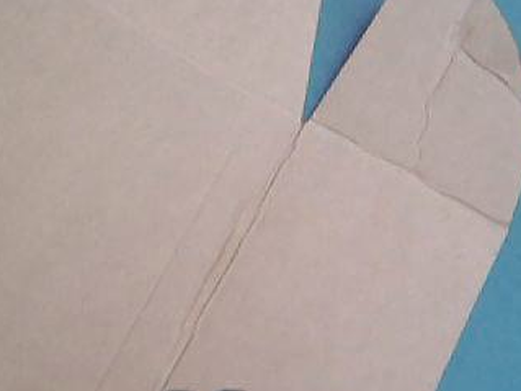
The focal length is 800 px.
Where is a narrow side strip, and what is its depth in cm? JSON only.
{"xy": [330, 308], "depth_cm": 33.5}
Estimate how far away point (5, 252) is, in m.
0.32
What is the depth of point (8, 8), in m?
0.34
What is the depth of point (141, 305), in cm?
32.3
